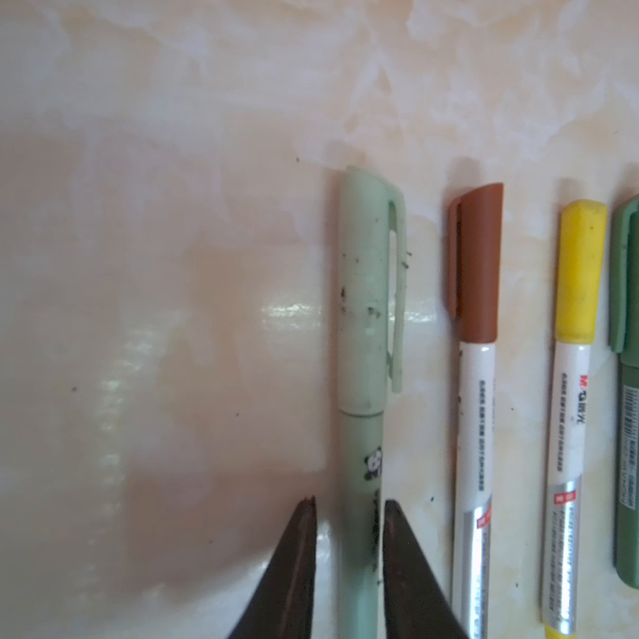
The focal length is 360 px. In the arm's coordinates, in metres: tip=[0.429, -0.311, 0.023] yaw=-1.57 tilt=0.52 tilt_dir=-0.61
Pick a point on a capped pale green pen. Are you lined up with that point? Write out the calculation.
Capped pale green pen: pixel (362, 453)
Spot straight below the gripper: (342, 514)
Error right in the image ≈ 0.005 m
Error up in the image ≈ 0.016 m
Image right, in the arm's axes = (cos(yaw), sin(yaw)) = (cos(-1.57), sin(-1.57)) = (0.001, -1.000)
Image up, in the arm's axes = (-sin(yaw), cos(yaw)) = (1.000, 0.001)
Move = error right × image right + error up × image up = 0.005 × (0.001, -1.000) + 0.016 × (1.000, 0.001) = (0.016, -0.005) m
New position = tip + move = (0.429, -0.311) + (0.016, -0.005) = (0.445, -0.316) m
Length of the move = √(0.016² + (-0.005)²) = 0.017 m
Lined up (within 0.02 m)? 0.017 < 0.02, so yes
